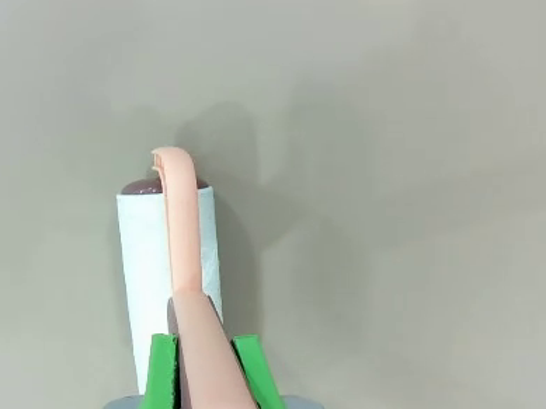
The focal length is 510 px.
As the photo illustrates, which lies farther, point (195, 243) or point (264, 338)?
point (264, 338)

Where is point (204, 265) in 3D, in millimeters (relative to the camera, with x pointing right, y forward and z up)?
(-28, 203, -25)

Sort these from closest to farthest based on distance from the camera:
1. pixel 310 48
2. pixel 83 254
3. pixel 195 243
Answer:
pixel 195 243, pixel 310 48, pixel 83 254

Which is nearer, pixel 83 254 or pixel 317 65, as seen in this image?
pixel 317 65

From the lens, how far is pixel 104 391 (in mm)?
274

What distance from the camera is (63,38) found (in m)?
0.252

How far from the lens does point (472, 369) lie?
0.253 meters

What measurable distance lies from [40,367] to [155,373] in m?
0.196

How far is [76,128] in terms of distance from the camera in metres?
0.257

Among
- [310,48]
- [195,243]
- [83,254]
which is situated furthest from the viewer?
[83,254]

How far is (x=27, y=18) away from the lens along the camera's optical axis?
25.3 centimetres

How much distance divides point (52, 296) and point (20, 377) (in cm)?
6.5

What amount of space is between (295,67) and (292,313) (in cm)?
12.4

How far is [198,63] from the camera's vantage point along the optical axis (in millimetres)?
248

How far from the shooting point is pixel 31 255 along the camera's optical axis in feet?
0.882

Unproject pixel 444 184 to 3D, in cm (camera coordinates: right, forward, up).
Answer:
(8.5, 24.4, 1.1)

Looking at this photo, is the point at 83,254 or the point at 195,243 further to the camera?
the point at 83,254

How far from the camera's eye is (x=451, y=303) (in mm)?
250

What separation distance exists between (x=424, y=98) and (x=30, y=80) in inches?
8.28

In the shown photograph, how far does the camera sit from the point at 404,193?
0.808ft

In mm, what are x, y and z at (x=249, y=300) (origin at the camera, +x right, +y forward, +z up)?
(-12, 259, -50)

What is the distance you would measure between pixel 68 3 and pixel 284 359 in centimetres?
22.7

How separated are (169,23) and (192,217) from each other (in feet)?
0.394
